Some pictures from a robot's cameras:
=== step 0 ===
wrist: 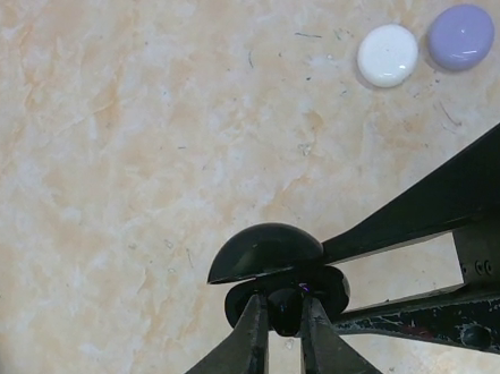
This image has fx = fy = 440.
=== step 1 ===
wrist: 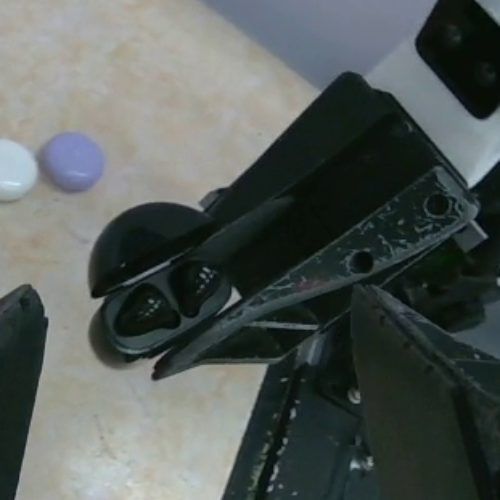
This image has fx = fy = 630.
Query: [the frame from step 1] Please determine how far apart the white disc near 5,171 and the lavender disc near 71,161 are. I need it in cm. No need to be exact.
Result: about 5 centimeters
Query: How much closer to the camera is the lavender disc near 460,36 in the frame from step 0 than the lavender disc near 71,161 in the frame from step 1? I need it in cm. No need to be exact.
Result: 15 centimeters
